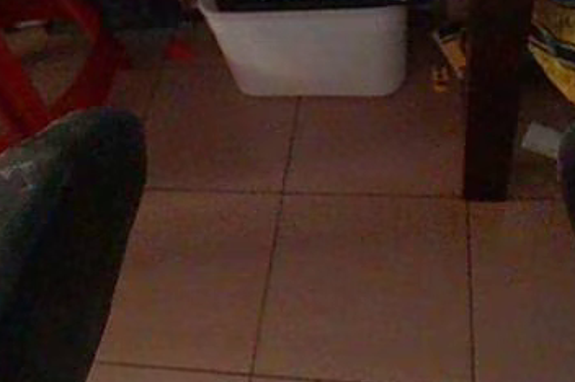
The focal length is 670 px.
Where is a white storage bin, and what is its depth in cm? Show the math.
Position in the image: (335, 49)
Opposite edges: (214, 34), (405, 61)
Apparent size = √((405 - 214)² + (61 - 34)²) = 193 px
Real size ≈ 29.4 cm
Distance from the camera = focal length × real size / apparent size = 670 × 29.4 / 193 = 102.1 cm
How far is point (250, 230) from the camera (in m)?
0.963
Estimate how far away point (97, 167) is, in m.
0.080
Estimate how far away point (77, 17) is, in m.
1.076
